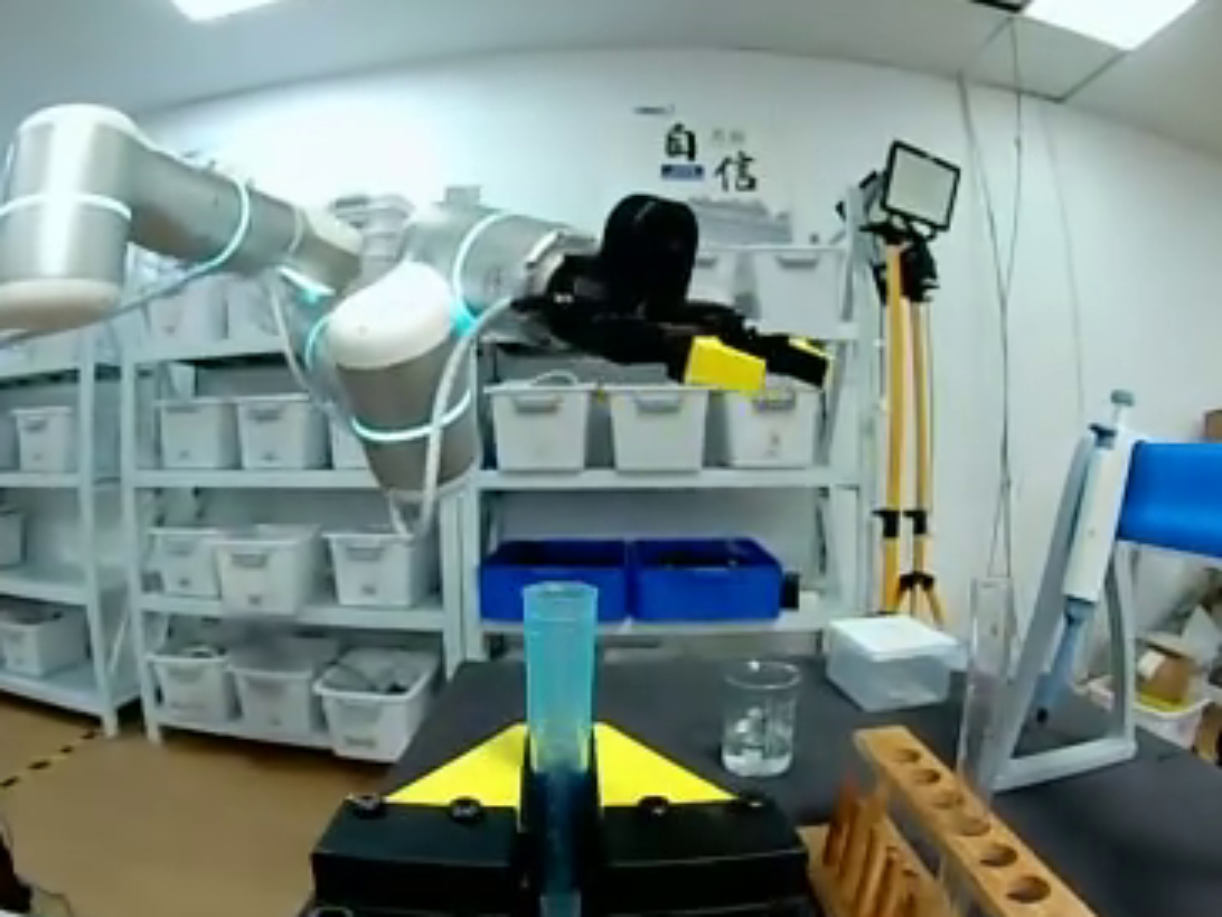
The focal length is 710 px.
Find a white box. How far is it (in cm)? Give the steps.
Location: (659, 421)
Edge pixels: (612, 428), (703, 428)
Size in pixels = 703 - 612 = 91 px
Real size: about 24.5 cm
Depth = focal length * real size / size in pixels = 710 * 24.5 / 91 = 191.2 cm
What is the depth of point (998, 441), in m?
2.39
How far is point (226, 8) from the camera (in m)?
1.91
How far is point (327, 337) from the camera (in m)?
0.52
